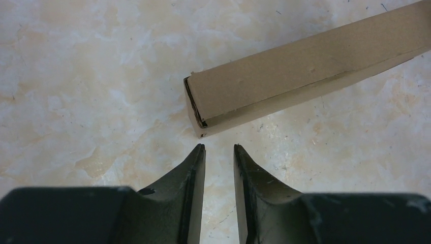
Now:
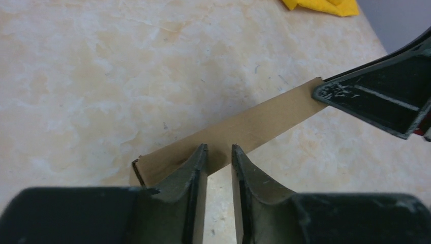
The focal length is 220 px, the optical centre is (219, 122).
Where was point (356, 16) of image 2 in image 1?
out of view
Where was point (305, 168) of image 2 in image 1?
[394, 126]
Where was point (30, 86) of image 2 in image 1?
[104, 18]
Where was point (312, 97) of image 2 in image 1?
moved
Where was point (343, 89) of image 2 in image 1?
out of view
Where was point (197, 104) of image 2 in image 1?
[269, 41]
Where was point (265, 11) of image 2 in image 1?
out of view
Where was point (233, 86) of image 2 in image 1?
[315, 19]
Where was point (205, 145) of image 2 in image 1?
moved
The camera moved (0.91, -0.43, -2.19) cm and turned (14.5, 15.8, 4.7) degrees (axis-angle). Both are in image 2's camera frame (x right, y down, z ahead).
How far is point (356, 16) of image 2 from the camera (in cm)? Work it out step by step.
In image 1: out of view, so can't triangulate
Depth by eye ≈ 55.9 cm
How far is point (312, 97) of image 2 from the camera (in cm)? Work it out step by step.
In image 1: it moved, so can't triangulate
Depth by eye ≈ 21.1 cm
